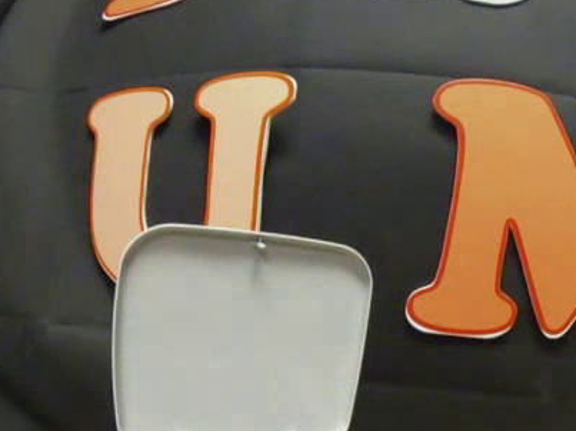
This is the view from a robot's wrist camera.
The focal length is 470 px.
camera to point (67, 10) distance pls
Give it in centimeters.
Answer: Roughly 71.2 cm
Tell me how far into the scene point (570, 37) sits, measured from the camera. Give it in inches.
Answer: Roughly 18.4 in
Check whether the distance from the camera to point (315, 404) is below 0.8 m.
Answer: Yes
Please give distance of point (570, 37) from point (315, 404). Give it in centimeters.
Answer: Roughly 57.2 cm
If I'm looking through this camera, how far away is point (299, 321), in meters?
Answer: Roughly 0.361 m
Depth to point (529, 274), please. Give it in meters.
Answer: Roughly 0.433 m
